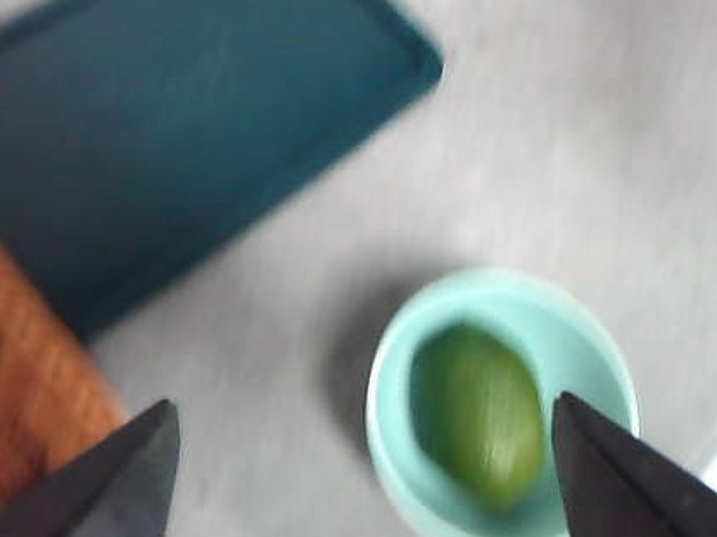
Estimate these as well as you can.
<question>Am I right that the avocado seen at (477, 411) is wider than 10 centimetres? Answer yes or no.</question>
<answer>no</answer>
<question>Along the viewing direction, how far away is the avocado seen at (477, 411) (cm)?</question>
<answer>That's 34.9 centimetres.</answer>
